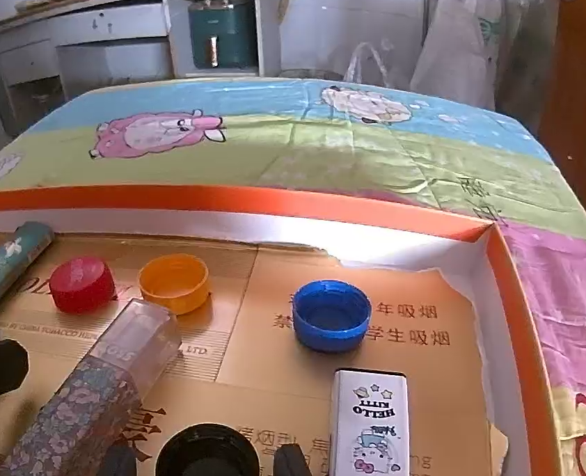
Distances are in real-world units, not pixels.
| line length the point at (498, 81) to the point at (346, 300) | 4.6 ft |
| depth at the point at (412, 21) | 5.5 ft |
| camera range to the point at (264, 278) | 0.6 ft |
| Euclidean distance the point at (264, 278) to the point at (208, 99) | 0.9 ft |
